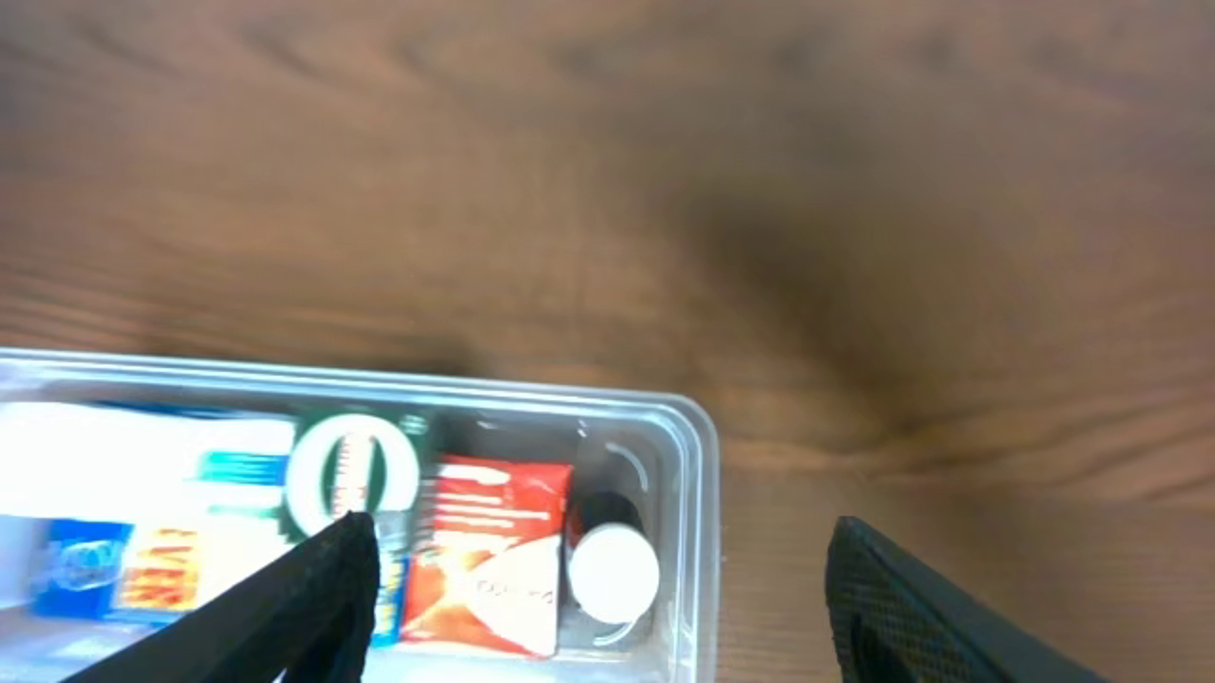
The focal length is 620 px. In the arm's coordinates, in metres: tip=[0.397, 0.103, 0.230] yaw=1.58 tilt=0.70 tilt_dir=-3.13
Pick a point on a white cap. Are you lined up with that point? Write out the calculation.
White cap: pixel (614, 560)
Where the gripper would land if lowered vertically: (604, 534)
Offset right in the picture ≈ 0.003 m
Offset up in the picture ≈ -0.008 m
Picture right, in the arm's axes = (cos(yaw), sin(yaw)) = (cos(1.58), sin(1.58)) = (-0.009, 1.000)
Picture up, in the arm's axes = (-sin(yaw), cos(yaw)) = (-1.000, -0.009)
Move = offset right × picture right + offset up × picture up = 0.003 × (-0.009, 1.000) + (-0.008) × (-1.000, -0.009) = (0.008, 0.003) m
Target = tip + move = (0.397, 0.103) + (0.008, 0.003) = (0.405, 0.106) m
Length of the move = √(0.008² + 0.003²) = 0.009 m
Lined up (within 0.02 m)? 0.009 < 0.02, so yes
